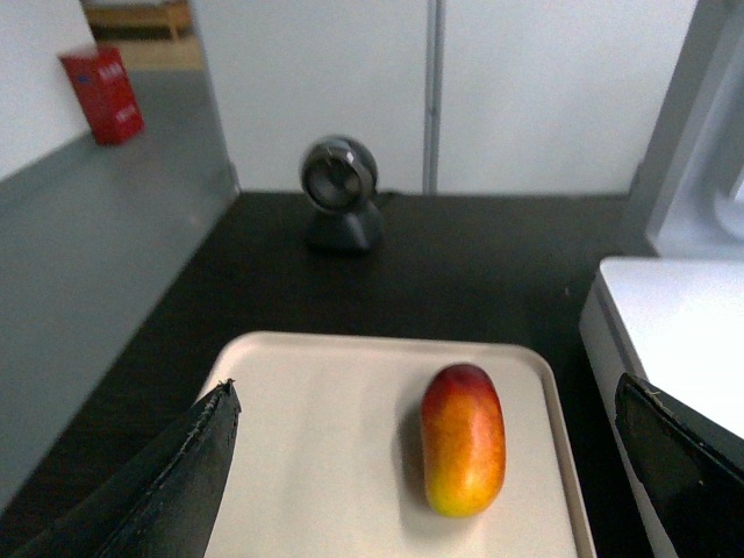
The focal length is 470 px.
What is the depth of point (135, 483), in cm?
7.0
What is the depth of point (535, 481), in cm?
33.9
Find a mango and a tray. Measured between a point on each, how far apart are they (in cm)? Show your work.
Mango: pixel (463, 442), depth ≈ 31.0 cm
Tray: pixel (323, 483), depth ≈ 34.6 cm
Gap across the image ≈ 10.6 cm
Depth gap = 34.6 - 31.0 = 3.6 cm
Distance = √(gap across the image² + depth gap²) = √(10.6² + 3.6²) = 11.2 cm
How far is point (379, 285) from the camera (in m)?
0.529
